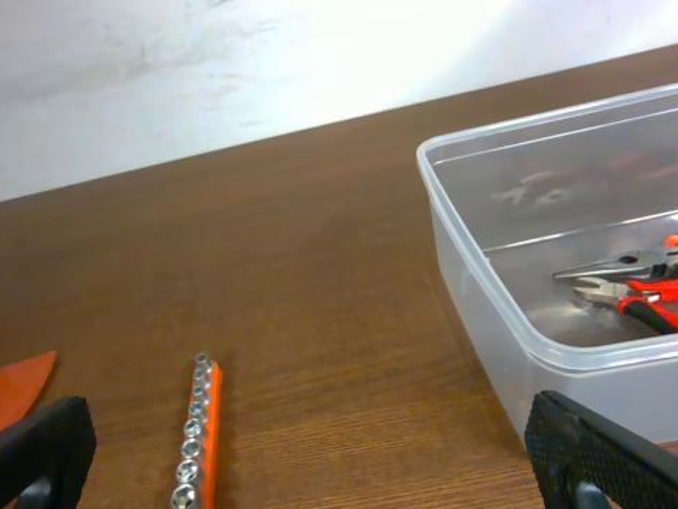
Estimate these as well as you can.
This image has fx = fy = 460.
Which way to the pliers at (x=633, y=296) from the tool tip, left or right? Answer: right
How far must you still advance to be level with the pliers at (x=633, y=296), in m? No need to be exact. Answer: 0.17
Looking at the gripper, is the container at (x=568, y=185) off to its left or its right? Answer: right
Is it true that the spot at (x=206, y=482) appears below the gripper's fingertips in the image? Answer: yes
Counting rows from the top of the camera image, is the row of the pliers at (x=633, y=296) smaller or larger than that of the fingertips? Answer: smaller
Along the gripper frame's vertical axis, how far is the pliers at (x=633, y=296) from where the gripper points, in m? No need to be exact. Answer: 0.08 down
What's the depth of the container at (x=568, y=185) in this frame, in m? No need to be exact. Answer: 0.32
